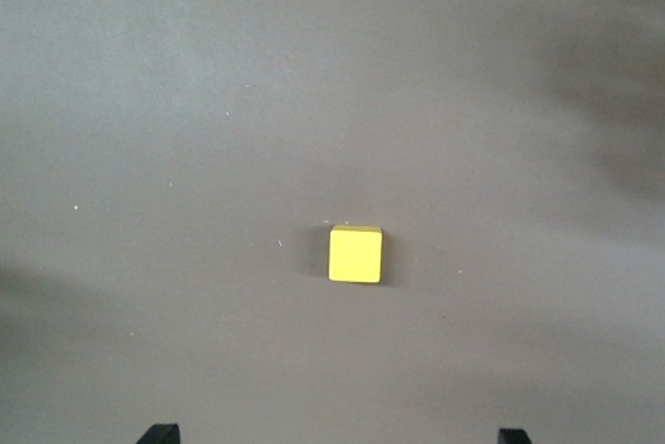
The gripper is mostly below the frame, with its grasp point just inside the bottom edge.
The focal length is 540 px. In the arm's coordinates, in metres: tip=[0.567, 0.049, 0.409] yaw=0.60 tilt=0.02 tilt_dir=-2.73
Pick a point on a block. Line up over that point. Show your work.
Block: at (356, 256)
Spot straight below the gripper: (371, 264)
Offset right in the picture ≈ -0.014 m
Offset up in the picture ≈ 0.008 m
Picture right, in the arm's axes = (cos(yaw), sin(yaw)) = (cos(0.60), sin(0.60)) = (0.825, 0.565)
Picture up, in the arm's axes = (-sin(yaw), cos(yaw)) = (-0.565, 0.825)
Move = offset right · picture right + offset up · picture up = -0.014 · (0.825, 0.565) + 0.008 · (-0.565, 0.825) = (-0.016, -0.001) m
Target = tip + move = (0.567, 0.049) + (-0.016, -0.001) = (0.551, 0.048) m
Length of the move = √((-0.016)² + (-0.001)²) = 0.016 m
Lined up to begin with (within 0.02 m)? 0.016 < 0.02, so yes
